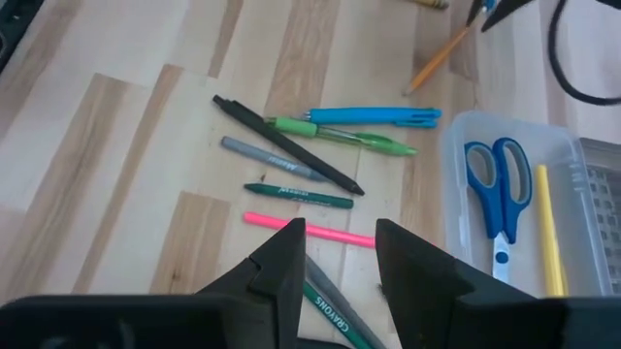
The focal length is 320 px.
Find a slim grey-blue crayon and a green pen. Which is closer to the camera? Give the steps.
Slim grey-blue crayon: pixel (250, 151), depth ≈ 25.0 cm
Green pen: pixel (375, 142), depth ≈ 27.8 cm
Comparison: 25.0 < 27.8
Answer: slim grey-blue crayon
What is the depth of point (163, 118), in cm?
24.5
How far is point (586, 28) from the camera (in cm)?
42.5
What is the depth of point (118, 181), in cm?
22.4
